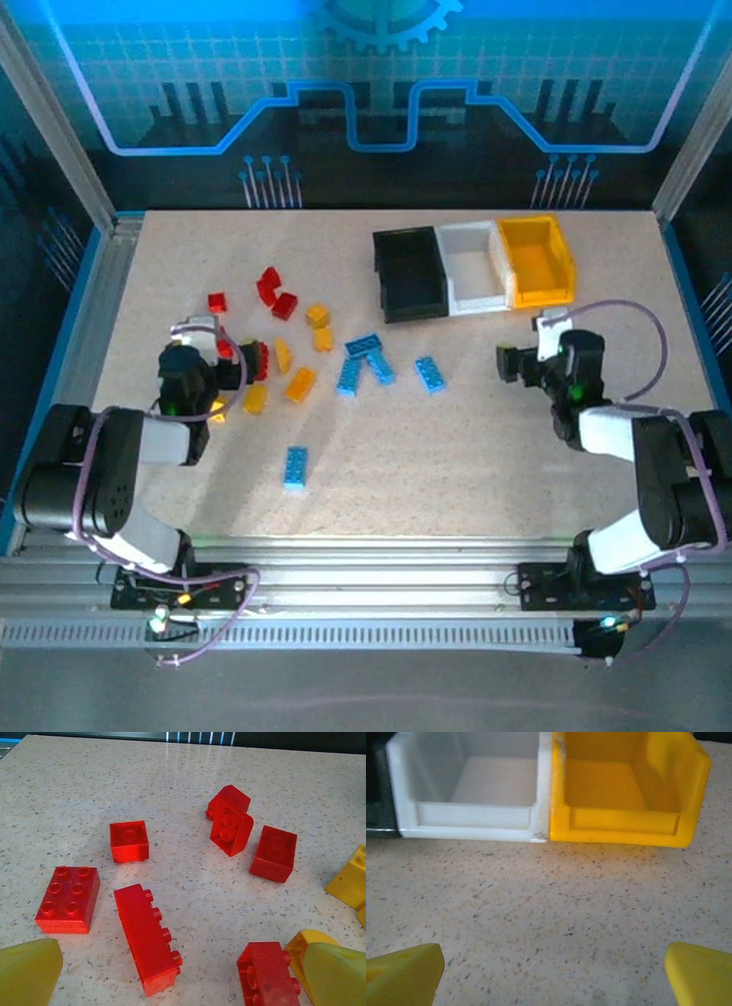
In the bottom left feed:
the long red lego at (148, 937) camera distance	14.5 cm
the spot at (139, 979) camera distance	15.7 cm
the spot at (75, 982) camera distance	15.2 cm
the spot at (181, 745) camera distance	39.7 cm
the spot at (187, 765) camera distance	35.1 cm
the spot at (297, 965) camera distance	16.6 cm
